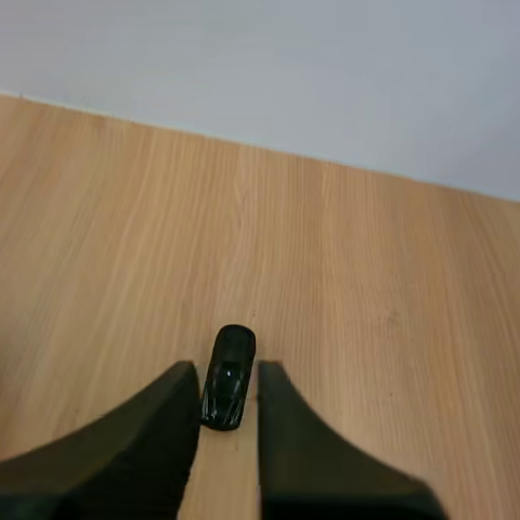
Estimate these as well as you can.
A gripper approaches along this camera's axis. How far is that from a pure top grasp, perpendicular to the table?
35 degrees
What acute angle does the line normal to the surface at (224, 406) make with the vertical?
15 degrees
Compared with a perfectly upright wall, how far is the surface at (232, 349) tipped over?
80 degrees
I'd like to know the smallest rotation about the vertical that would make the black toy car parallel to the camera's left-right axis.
80 degrees
